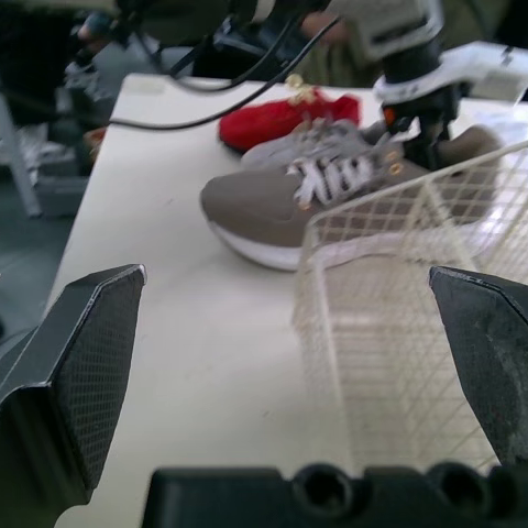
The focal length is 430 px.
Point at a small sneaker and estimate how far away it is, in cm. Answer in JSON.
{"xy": [328, 140], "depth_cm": 38.2}
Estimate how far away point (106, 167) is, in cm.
45.4
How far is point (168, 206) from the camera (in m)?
0.407
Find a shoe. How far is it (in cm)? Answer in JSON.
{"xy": [248, 127], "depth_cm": 46.4}
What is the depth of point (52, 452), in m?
0.062
